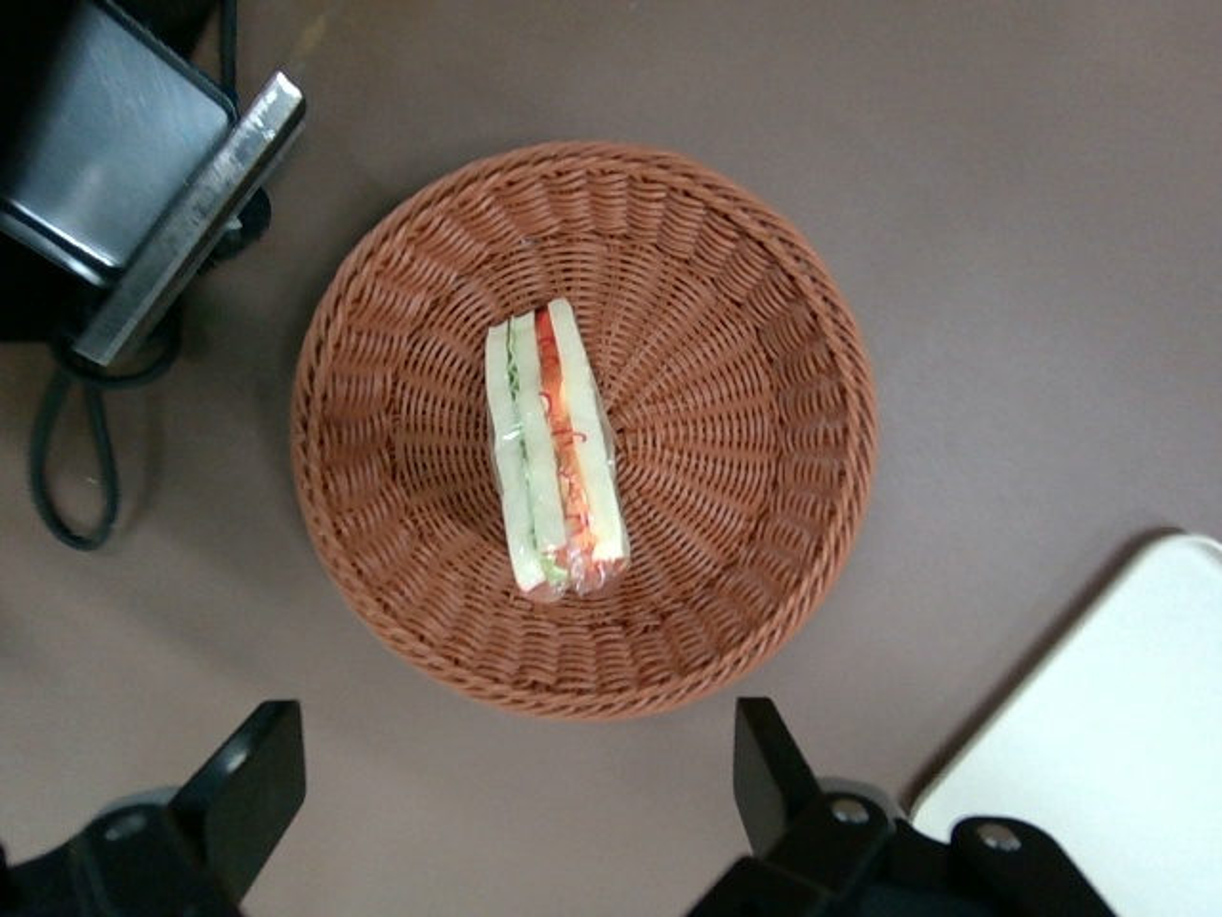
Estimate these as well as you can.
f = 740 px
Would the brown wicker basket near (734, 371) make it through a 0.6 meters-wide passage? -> Yes
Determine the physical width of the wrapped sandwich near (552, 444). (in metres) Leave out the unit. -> 0.055
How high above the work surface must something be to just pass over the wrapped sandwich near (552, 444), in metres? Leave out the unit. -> 0.129
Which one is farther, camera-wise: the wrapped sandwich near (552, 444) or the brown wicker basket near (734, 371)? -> brown wicker basket
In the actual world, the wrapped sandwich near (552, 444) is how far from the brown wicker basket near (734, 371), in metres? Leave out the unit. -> 0.127
